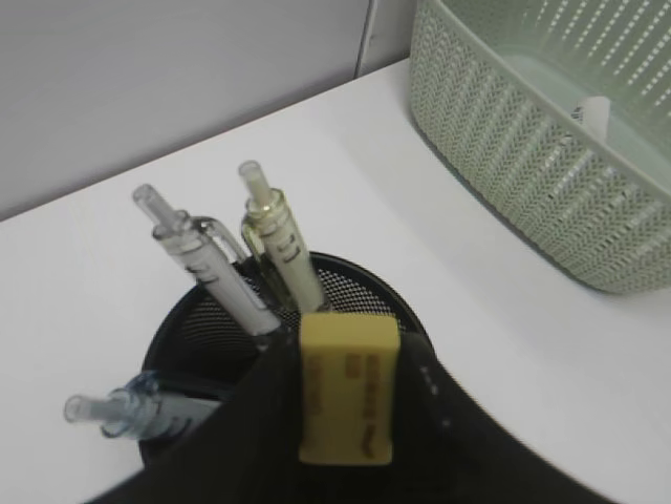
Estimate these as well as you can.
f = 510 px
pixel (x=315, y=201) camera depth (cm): 29
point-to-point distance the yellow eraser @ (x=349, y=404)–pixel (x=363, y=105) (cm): 26
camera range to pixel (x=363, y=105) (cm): 34
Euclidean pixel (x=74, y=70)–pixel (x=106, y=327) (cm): 12
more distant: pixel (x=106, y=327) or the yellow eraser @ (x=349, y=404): pixel (x=106, y=327)
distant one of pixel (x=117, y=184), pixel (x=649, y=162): pixel (x=649, y=162)
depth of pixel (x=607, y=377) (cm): 26
